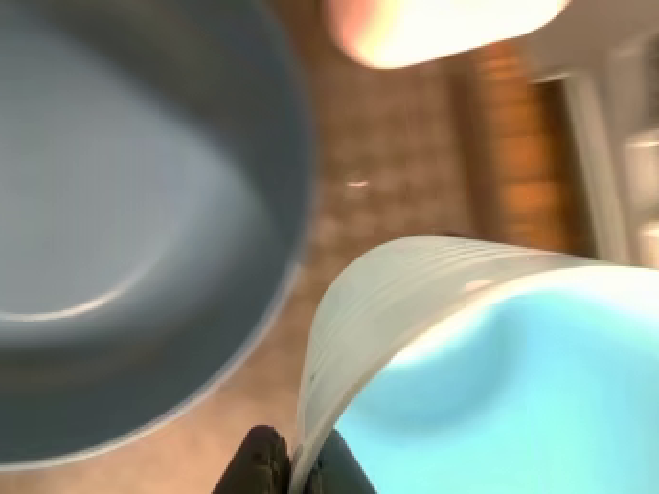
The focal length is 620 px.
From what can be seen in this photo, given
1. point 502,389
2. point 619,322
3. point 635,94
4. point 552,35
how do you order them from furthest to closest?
point 552,35, point 635,94, point 502,389, point 619,322

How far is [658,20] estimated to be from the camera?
255 millimetres

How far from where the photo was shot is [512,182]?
32.4 cm

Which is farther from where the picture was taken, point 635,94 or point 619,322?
point 635,94

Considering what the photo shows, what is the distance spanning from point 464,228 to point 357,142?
7.0 centimetres

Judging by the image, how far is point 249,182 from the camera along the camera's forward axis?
251mm

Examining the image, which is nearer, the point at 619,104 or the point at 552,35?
the point at 619,104

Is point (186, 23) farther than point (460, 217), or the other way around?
point (460, 217)

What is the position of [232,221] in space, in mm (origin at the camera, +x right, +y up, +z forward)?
(-41, 11, 258)

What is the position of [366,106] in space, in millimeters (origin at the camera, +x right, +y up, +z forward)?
(17, 66, 292)

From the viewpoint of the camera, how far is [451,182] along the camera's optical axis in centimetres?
30.9

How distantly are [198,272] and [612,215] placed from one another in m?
0.192

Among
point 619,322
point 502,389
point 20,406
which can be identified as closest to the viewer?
point 619,322

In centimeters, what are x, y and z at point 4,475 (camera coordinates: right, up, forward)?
(-12.7, -9.0, 23.5)

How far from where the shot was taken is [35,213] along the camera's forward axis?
23.8 cm

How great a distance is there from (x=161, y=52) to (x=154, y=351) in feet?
0.407

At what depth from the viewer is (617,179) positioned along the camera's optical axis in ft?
0.954

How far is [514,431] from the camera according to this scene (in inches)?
5.58

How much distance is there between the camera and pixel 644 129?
0.279m

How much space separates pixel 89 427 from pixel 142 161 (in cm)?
10.7

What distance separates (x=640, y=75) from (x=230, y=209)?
0.611 ft

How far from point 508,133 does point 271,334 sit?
15.9cm

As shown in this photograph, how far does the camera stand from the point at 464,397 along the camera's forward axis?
0.150 metres
